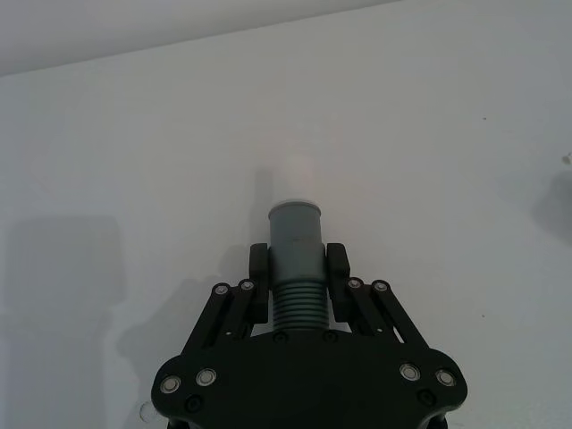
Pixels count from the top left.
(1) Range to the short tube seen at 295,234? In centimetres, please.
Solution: 16.1 cm, roughly.
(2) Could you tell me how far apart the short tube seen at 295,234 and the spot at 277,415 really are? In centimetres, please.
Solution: I'd say 8.5 cm.
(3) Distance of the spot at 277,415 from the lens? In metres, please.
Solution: Approximately 0.087 m.
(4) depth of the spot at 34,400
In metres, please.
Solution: Close to 0.157 m.
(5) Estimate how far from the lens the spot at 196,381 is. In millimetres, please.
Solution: It's 99 mm away.
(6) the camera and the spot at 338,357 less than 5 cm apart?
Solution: no
